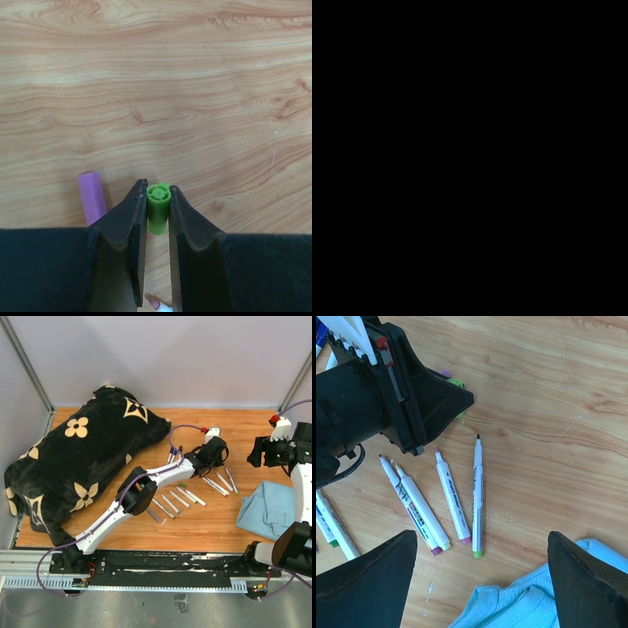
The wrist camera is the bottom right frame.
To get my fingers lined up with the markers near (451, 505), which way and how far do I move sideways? Left by 1.6 inches.
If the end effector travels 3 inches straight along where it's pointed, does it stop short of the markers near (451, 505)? Yes.
